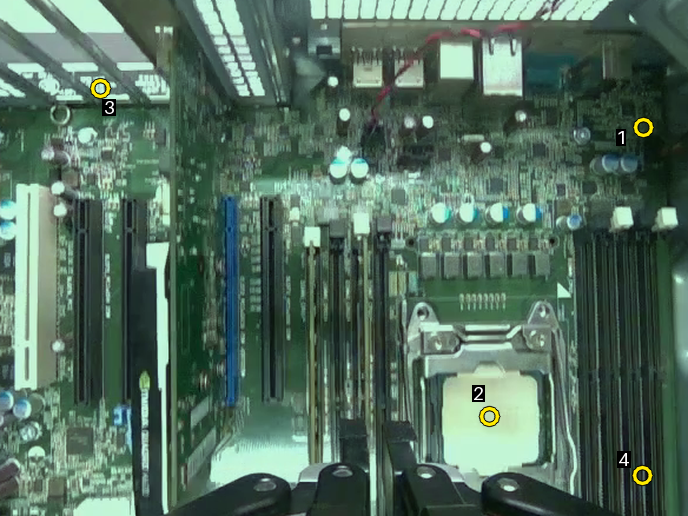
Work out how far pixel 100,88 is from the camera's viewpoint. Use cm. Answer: 19.7 centimetres
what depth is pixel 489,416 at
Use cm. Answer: 20.4 centimetres
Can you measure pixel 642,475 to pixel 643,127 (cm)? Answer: 16.2 centimetres
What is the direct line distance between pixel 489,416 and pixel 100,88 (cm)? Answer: 21.9 centimetres
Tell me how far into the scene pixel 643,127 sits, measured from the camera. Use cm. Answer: 22.1 centimetres
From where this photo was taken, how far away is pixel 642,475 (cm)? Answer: 20.9 centimetres
